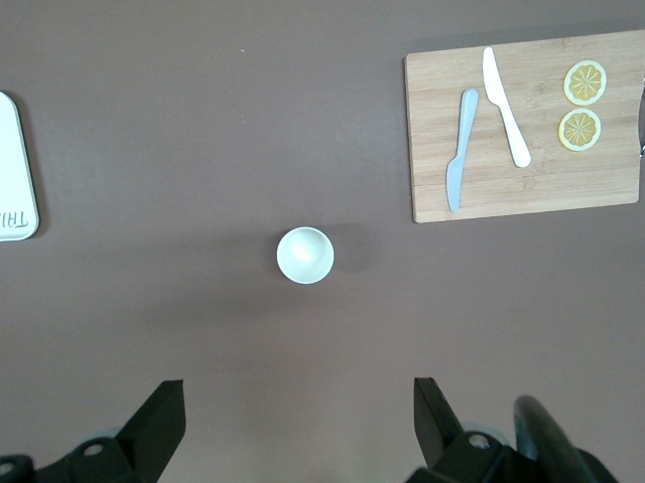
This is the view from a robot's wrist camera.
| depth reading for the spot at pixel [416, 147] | 0.56 metres |
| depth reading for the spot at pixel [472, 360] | 0.63 metres |
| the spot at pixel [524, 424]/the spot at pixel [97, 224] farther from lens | The spot at pixel [97, 224] |
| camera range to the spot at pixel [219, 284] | 0.61 metres |
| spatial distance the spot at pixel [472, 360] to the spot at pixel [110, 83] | 0.70 metres |
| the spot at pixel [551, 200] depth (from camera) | 0.58 metres |
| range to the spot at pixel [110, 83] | 0.56 metres |
